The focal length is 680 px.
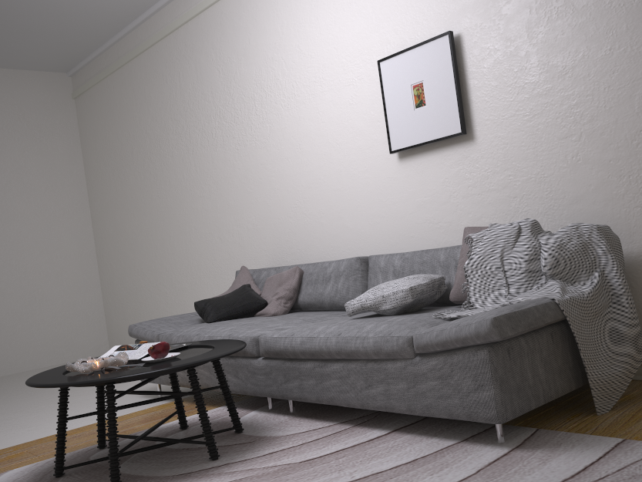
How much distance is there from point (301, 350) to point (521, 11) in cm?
204

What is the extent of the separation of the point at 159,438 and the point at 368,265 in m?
1.61

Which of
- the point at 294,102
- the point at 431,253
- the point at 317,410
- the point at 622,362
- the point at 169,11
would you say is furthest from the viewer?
the point at 169,11

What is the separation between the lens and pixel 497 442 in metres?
2.51

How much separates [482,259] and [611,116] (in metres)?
0.91

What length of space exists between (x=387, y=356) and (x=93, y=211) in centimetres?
587

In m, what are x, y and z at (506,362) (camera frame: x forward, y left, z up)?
(2.46, -0.68, -0.44)

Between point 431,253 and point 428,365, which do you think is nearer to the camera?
point 428,365

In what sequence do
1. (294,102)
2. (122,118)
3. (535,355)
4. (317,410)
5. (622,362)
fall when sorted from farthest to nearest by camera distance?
(122,118)
(294,102)
(317,410)
(622,362)
(535,355)

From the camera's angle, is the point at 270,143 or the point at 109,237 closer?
the point at 270,143

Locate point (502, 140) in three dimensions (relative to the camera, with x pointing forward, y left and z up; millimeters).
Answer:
(3622, -975, 538)

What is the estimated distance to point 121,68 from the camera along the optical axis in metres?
6.98

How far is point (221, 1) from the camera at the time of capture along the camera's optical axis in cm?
552

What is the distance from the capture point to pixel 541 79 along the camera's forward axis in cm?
341

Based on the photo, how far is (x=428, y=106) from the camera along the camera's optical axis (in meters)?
3.91

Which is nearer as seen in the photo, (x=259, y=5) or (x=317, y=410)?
(x=317, y=410)

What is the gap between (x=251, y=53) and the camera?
5.28 metres

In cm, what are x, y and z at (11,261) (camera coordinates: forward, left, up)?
(736, 324, -22)

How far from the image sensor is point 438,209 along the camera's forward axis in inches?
158

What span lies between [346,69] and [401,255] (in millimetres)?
1395

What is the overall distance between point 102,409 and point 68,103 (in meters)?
5.47

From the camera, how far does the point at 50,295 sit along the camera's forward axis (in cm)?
757

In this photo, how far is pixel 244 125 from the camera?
545cm
